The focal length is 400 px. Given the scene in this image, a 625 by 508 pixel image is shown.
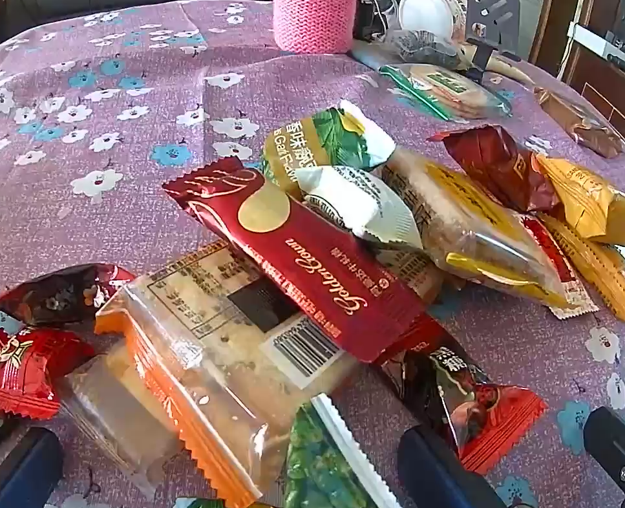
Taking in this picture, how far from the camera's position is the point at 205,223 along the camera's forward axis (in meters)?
0.115

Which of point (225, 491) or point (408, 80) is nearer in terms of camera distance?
point (225, 491)

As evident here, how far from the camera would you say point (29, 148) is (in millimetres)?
197

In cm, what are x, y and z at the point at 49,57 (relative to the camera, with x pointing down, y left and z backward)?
(-23.8, 27.5, -33.9)

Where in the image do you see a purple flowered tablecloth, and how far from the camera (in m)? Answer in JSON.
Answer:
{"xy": [94, 84], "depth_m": 0.253}

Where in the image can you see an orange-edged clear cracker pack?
(210,381)

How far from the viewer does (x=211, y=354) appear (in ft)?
0.300

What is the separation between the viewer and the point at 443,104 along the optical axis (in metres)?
0.291

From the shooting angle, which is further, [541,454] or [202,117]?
[202,117]

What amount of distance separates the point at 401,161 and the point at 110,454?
5.74 inches

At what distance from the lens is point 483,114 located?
0.302m

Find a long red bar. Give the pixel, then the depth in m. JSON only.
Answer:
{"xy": [301, 265], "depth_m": 0.105}

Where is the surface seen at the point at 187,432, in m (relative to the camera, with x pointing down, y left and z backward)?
(0.042, 0.029, -0.085)

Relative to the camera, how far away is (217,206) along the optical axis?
115mm

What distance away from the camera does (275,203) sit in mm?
119

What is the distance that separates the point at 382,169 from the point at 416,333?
0.065 metres

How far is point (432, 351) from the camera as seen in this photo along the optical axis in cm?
12.4

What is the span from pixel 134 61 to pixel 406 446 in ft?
1.023

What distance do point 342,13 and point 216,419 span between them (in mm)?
356

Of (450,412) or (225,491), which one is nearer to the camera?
(225,491)
